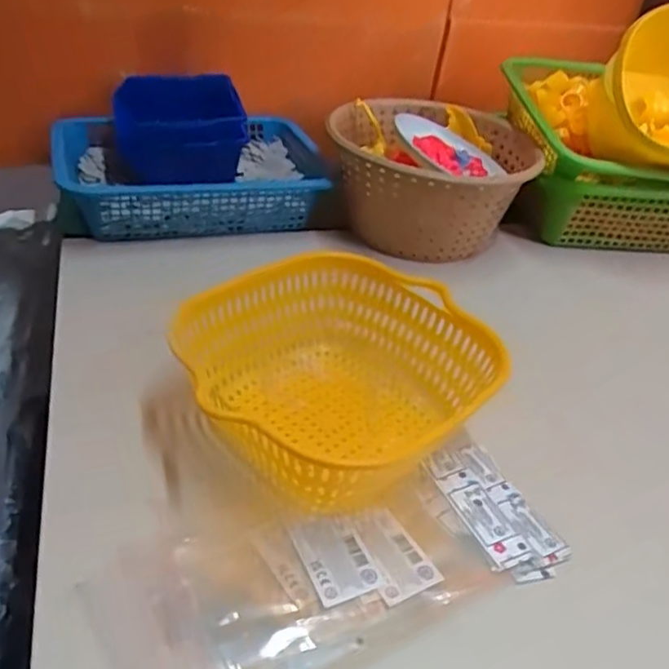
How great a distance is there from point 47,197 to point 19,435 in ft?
1.058

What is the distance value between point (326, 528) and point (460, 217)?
363 millimetres

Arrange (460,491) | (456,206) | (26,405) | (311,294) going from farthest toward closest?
(26,405) → (456,206) → (311,294) → (460,491)

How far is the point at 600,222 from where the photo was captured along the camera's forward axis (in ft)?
2.436

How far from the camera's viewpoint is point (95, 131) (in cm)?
72.3

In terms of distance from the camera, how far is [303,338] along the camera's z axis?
1.753ft

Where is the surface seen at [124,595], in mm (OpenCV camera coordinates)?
(-116, 144, 358)

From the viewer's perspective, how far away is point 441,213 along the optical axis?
640 millimetres

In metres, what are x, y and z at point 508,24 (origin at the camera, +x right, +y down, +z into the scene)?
(0.246, -0.438, 0.915)

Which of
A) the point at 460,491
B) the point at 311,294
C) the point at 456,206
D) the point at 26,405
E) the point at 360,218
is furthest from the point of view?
the point at 26,405

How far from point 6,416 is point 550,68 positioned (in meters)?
0.833

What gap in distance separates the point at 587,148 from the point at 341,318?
0.419 metres

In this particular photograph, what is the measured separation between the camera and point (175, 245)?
26.78 inches

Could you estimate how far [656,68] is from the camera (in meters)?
0.727

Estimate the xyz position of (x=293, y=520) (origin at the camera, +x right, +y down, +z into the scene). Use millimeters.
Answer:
(-26, 116, 407)

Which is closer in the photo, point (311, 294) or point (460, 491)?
point (460, 491)

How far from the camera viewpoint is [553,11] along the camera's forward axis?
36.95 inches

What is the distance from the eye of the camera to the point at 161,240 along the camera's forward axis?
0.670m

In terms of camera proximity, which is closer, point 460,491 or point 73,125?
point 460,491

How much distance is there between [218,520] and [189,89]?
52.5 cm

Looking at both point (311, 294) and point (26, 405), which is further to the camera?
point (26, 405)

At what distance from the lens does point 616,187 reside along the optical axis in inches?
27.91

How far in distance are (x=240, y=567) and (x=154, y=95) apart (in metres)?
0.551
